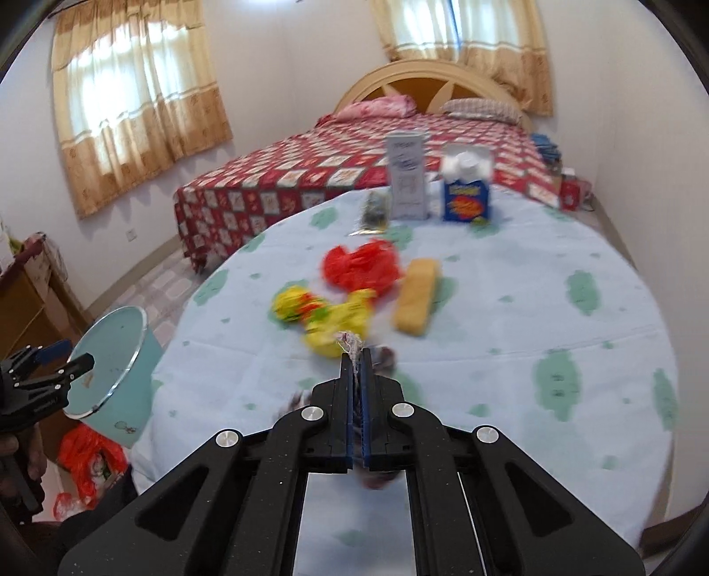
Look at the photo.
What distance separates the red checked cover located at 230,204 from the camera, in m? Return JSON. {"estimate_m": 0.96}
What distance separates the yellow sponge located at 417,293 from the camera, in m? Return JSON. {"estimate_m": 0.24}
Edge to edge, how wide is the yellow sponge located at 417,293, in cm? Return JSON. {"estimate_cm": 3}
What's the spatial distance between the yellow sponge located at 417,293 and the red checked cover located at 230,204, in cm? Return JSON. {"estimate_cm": 96}
